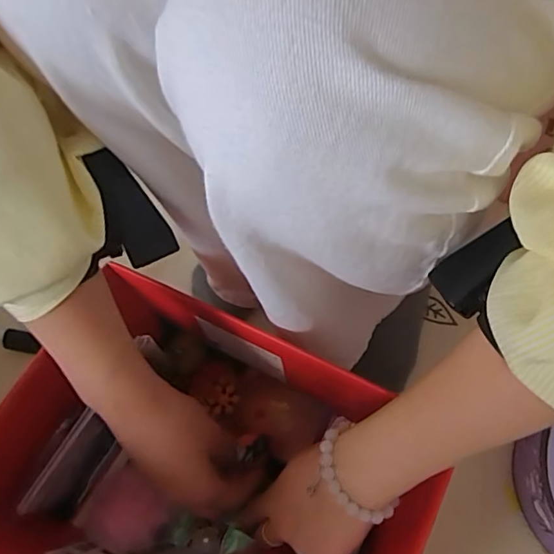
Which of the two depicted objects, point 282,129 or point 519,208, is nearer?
point 282,129

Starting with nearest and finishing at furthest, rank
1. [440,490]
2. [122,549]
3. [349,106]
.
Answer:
[349,106] → [440,490] → [122,549]

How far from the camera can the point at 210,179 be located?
7.63 inches

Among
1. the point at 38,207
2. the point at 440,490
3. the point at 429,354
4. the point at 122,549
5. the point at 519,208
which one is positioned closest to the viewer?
the point at 519,208

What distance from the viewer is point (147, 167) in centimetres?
29.9

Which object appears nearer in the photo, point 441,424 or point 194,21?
point 194,21

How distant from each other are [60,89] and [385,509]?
0.266m

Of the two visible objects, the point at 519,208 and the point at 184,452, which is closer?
the point at 519,208

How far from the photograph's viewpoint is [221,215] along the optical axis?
0.210m

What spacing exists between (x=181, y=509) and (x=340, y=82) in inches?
13.99

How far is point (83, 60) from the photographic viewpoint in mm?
219

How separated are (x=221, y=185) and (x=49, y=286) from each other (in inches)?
5.06

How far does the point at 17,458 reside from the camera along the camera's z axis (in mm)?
349

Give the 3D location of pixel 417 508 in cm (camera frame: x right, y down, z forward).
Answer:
(8.8, 14.5, 29.2)

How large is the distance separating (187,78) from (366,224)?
3.16 inches

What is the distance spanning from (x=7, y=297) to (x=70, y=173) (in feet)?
0.229

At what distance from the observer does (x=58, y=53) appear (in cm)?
21.8

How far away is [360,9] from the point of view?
15.3cm

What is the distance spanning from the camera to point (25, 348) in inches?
23.45

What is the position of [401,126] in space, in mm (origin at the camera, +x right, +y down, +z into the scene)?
(42, -50, 168)

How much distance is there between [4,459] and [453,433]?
0.288m

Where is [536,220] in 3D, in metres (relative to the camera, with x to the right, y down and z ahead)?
(0.110, -0.024, 0.200)

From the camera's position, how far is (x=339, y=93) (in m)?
0.159
